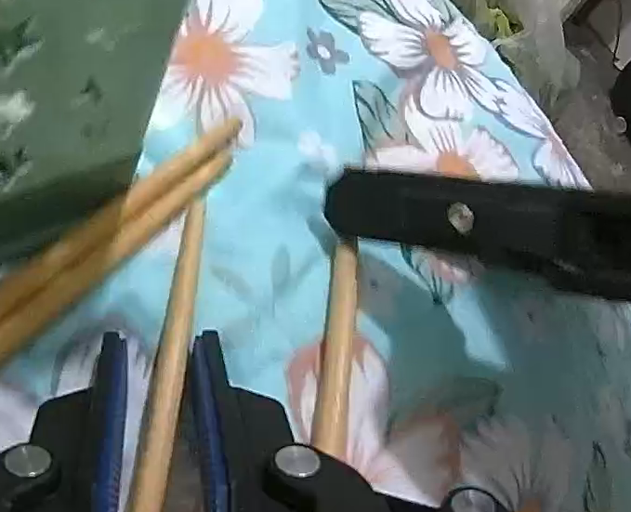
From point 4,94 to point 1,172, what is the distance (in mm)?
22

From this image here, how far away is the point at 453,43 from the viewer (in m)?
0.228

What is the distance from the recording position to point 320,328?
0.144 meters

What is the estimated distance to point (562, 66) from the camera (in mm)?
1135

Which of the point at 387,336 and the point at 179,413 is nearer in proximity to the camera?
the point at 179,413

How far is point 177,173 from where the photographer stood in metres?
0.142

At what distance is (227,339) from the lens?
13.2 centimetres

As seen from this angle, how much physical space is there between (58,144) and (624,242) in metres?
0.113

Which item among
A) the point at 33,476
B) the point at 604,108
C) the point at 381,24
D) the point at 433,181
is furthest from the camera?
the point at 604,108

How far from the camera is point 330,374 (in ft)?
0.452

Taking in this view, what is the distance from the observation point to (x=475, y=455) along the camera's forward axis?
14.9cm

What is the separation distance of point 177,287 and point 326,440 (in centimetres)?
5.0

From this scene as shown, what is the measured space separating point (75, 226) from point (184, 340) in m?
0.037

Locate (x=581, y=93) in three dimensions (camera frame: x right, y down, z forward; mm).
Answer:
(753, -411, 1405)

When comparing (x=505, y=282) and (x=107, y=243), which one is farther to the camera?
(x=505, y=282)

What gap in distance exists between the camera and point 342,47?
0.641 feet

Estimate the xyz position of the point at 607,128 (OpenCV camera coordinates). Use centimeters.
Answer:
(81.9, -31.5, 139.3)
